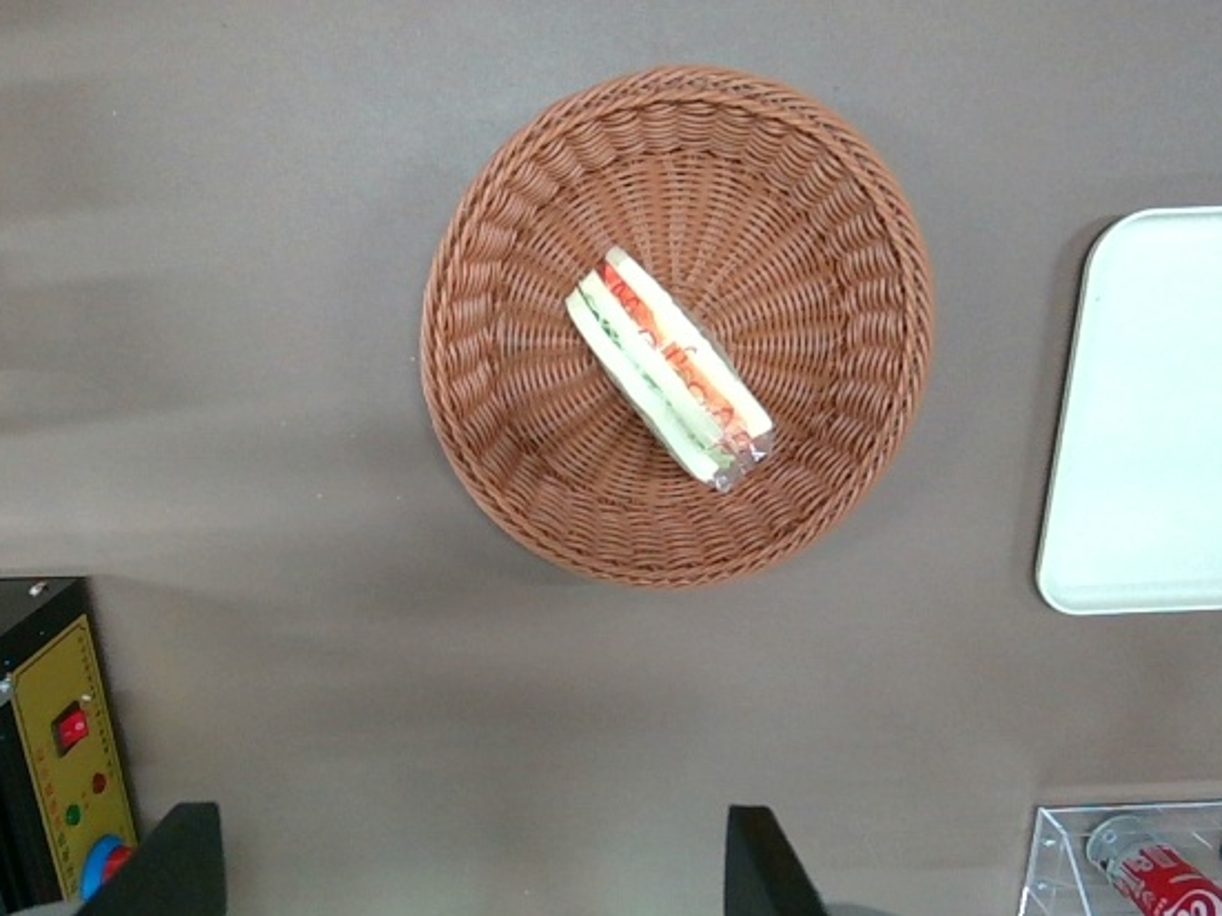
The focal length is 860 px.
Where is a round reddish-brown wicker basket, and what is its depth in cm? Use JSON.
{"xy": [495, 424], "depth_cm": 54.0}
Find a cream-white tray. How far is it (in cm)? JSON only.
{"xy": [1161, 424], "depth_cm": 56.3}
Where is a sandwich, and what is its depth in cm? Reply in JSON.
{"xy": [668, 367], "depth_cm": 46.3}
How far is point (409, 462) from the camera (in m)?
0.571
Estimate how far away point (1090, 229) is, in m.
0.525
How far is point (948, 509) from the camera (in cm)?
58.4
